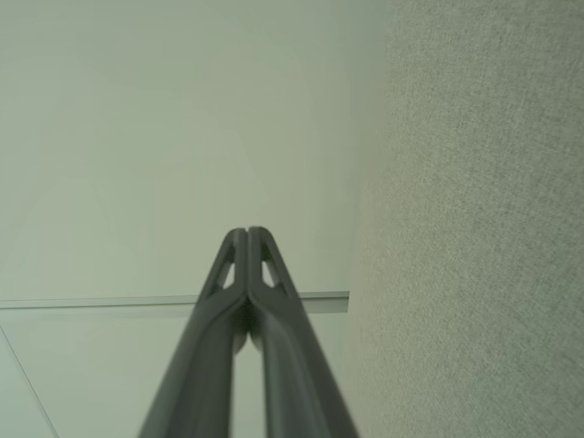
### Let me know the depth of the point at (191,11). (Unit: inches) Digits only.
22.9

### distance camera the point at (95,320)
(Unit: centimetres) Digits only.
88.7

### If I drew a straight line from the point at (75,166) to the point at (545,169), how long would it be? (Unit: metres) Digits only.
0.735

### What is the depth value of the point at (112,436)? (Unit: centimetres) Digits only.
111.4

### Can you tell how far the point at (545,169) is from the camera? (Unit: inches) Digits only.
6.0

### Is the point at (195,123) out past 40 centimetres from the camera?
yes

